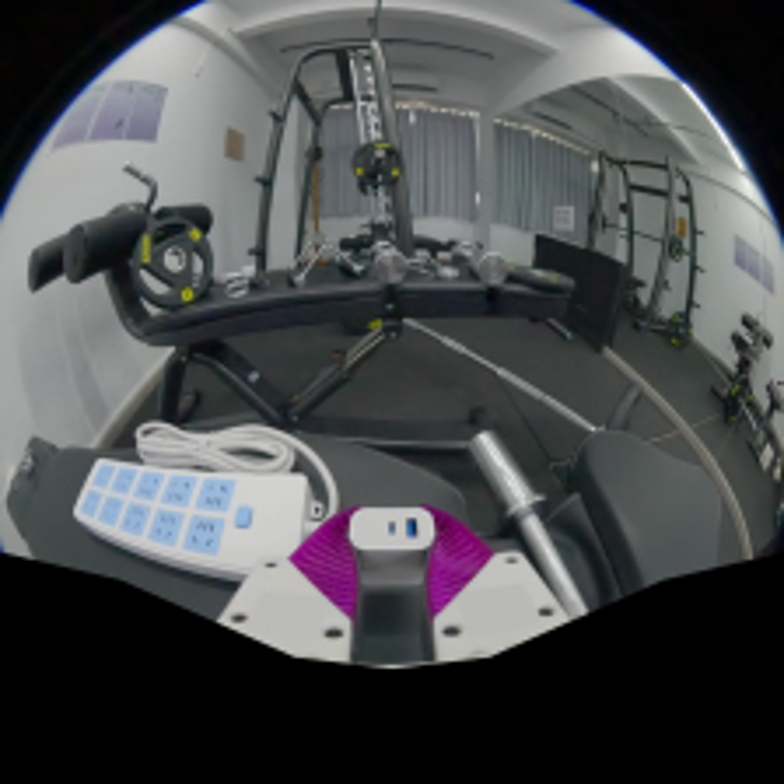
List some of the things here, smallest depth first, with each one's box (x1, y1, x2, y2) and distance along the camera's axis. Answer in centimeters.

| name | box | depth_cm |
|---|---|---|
| white blue power strip | [74, 458, 318, 581] | 20.0 |
| black weight plate | [133, 217, 214, 308] | 53.9 |
| silver dumbbell | [371, 242, 410, 284] | 62.4 |
| black weight bench | [28, 206, 570, 430] | 62.6 |
| silver dumbbell | [469, 252, 508, 287] | 62.6 |
| silver dumbbell | [332, 252, 368, 276] | 68.5 |
| silver dumbbell | [452, 242, 483, 266] | 78.3 |
| black weight plate | [354, 144, 402, 186] | 149.8 |
| black flat panel | [532, 234, 626, 350] | 183.1 |
| gray curtain | [318, 108, 476, 220] | 317.0 |
| gray curtain | [494, 122, 592, 245] | 331.4 |

